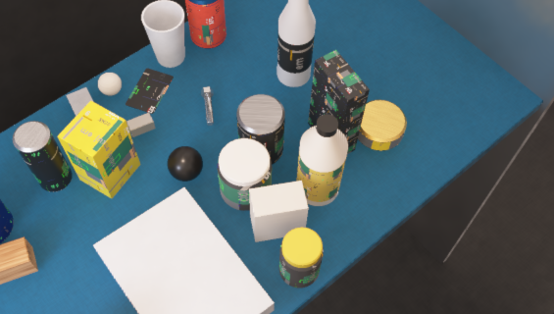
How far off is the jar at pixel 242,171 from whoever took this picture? 37.7 inches
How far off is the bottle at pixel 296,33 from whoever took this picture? 40.7 inches
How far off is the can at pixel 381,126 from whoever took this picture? 42.3 inches
